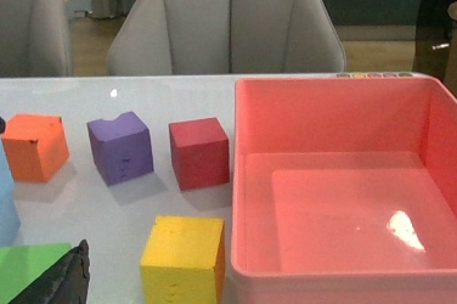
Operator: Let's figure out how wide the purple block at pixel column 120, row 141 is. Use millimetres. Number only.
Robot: 72
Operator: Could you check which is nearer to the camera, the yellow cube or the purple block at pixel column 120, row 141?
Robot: yellow cube
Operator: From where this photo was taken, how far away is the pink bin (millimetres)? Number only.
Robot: 549
